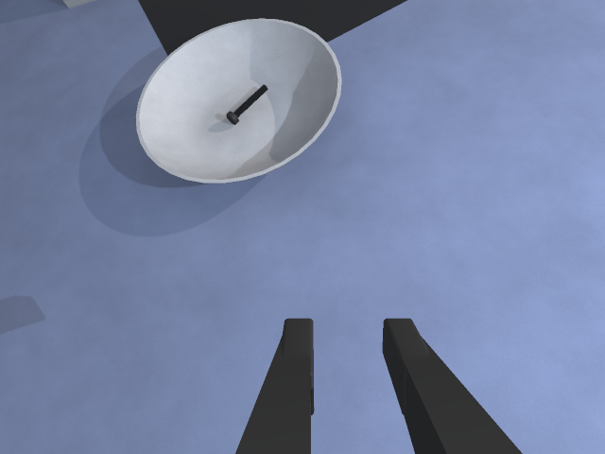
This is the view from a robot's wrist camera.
hand-cam up/down offset from the gripper axis to the bowl near (222, 85) - up 0.099 meters
the bowl near (222, 85) lateral displacement from the jaws - left 0.092 meters
lateral correction for the bolt near (246, 105) - left
fingertip plane to the spot at pixel (447, 206) - 0.175 meters
axial distance tip to the bowl near (222, 85) - 0.278 meters
distance, fingertips to the spot at pixel (96, 448) - 0.226 meters
left or right from the jaws to the spot at pixel (437, 340) - right
